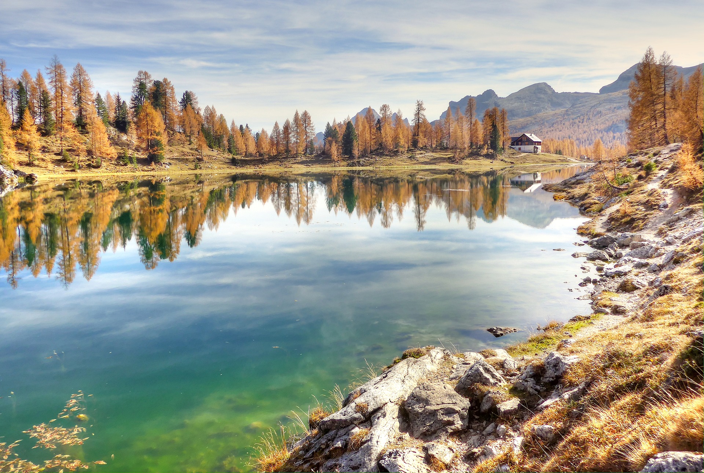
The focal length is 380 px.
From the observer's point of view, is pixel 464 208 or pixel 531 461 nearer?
pixel 531 461

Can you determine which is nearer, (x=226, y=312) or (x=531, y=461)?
(x=531, y=461)

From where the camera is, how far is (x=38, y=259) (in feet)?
90.8

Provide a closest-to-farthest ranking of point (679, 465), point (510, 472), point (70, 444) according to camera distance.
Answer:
point (679, 465)
point (510, 472)
point (70, 444)

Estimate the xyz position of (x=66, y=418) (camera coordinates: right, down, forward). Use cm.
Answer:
(-826, 528, 1101)

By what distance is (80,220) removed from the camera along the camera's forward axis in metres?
40.4

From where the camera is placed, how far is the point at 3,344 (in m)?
15.4

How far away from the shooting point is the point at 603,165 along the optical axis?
62281mm

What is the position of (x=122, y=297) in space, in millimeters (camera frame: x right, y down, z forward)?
(-12459, 3316, 20656)

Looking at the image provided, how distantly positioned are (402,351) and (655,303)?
28.3 feet

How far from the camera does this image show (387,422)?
9.00 meters

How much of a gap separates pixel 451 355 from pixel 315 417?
4960 millimetres

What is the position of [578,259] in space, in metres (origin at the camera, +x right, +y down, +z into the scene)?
(15.08, 1.55, 25.38)

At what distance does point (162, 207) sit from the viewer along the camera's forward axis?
5016 cm

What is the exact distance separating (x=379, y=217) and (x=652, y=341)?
117ft

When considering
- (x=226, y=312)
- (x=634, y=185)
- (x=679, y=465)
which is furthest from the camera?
(x=634, y=185)

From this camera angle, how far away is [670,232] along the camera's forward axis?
23.3 metres

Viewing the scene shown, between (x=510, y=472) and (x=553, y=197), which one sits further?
(x=553, y=197)

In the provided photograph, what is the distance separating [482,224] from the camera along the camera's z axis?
39.3 m

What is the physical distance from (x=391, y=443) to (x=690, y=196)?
33044mm

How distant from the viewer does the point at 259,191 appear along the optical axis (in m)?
69.8

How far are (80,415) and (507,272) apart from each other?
21441 millimetres

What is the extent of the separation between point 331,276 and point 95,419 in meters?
14.1
